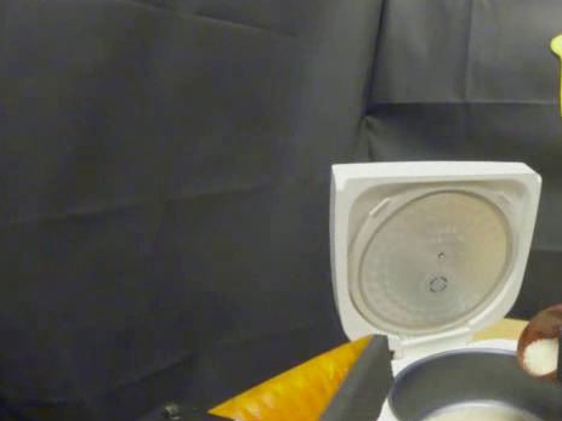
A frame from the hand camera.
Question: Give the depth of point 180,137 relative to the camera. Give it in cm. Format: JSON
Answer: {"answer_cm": 75.3}

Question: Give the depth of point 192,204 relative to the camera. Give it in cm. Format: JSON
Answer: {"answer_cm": 78.8}

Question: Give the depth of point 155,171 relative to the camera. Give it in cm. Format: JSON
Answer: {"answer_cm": 73.3}

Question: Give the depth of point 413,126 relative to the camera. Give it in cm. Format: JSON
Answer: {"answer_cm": 97.9}

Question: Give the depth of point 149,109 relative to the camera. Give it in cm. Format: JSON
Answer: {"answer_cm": 70.2}

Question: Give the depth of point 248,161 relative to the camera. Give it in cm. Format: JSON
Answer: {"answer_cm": 85.3}

